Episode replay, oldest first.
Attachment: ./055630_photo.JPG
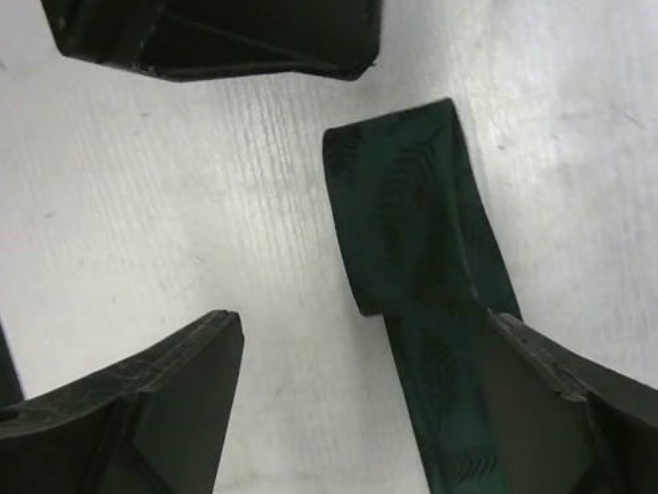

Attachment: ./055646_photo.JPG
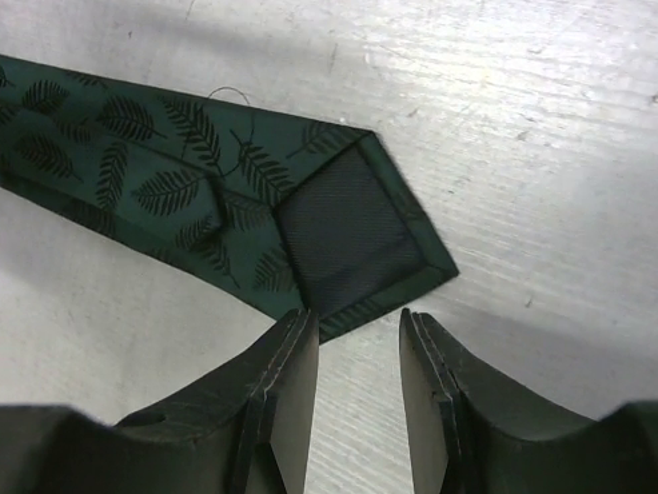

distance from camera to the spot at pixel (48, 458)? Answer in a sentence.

The spot at pixel (48, 458) is at a depth of 1.3 inches.

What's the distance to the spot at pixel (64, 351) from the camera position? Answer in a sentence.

Seen from the camera, the spot at pixel (64, 351) lies at a depth of 11.0 inches.

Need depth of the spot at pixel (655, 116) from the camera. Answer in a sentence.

The spot at pixel (655, 116) has a depth from the camera of 5.5 inches.

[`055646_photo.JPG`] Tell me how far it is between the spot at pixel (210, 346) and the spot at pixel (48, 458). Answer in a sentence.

In the real scene, the spot at pixel (210, 346) and the spot at pixel (48, 458) are separated by 7.9 inches, point to point.

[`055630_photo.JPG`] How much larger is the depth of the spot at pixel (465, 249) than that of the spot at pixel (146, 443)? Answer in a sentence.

The spot at pixel (465, 249) is farther from the camera than the spot at pixel (146, 443) by 4.7 inches.

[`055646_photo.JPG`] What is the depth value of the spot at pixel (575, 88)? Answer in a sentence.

The camera is separated from the spot at pixel (575, 88) by 5.8 inches.

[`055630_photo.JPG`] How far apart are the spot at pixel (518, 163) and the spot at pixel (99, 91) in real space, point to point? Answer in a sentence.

The spot at pixel (518, 163) and the spot at pixel (99, 91) sit about 7.1 inches from each other.

